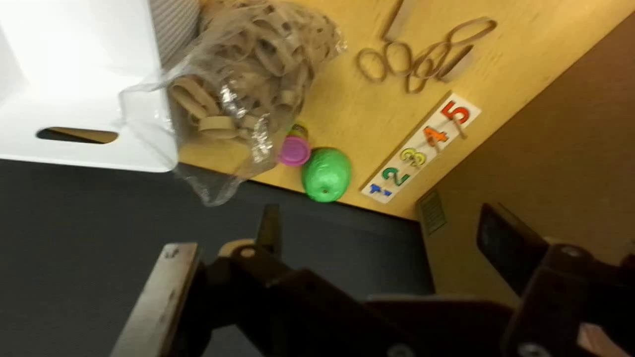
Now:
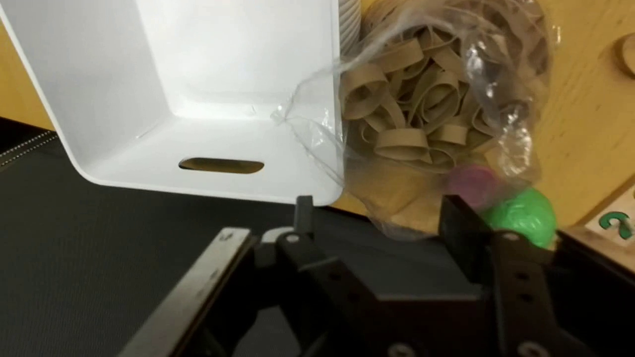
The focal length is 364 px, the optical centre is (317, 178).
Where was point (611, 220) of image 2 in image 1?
[389, 173]
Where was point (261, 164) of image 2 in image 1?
[114, 134]
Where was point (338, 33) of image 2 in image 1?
[157, 49]
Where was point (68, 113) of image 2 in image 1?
out of view
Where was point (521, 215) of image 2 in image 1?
[325, 172]
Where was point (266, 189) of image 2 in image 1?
[119, 159]
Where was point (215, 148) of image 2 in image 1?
[71, 118]
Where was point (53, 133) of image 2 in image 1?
out of view
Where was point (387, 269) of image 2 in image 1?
[241, 215]
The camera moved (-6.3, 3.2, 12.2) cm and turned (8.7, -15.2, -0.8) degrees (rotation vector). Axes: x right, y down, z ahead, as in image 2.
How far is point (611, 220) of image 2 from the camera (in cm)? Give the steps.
Same point in image 1: (389, 173)
Lens distortion: small
Corrected for the turn = (389, 173) rotated by (-8.7, 15.2, 0.8) degrees = (499, 233)
Shift in x = 499 - 611 = -112 px
Pixels from centre = 499 - 317 = 182 px
Depth = (focal length * move right - pixels from centre * move ahead) / shift = (364 * (-6.3) - 182 * 12.2) / (-112) = (-2293.2 - 2220.4) / (-112) = -4513.6 / (-112) = 40.3 cm
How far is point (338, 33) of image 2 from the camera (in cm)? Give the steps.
Same point in image 1: (157, 49)
Lens distortion: small
Corrected for the turn = (157, 49) rotated by (-8.7, 15.2, 0.8) degrees = (268, 114)
Shift in y = 114 - 33 = 81 px
Pixels from centre = 114 - 178 = -64 px
Depth = (focal length * move down - pixels from centre * move ahead) / shift = (364 * 3.2 - (-64) * 12.2) / 81 = (1164.8 - (-780.8)) / 81 = 1945.6 / 81 = 24.0 cm
